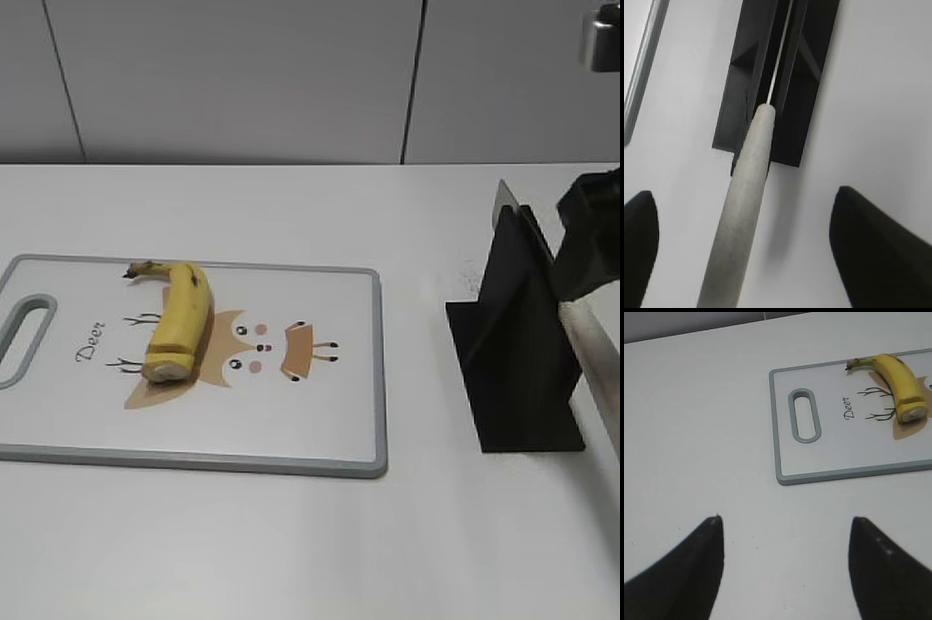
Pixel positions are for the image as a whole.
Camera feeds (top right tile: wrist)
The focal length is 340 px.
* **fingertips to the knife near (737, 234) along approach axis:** 2.5 cm
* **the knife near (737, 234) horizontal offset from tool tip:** 0.3 cm to the left
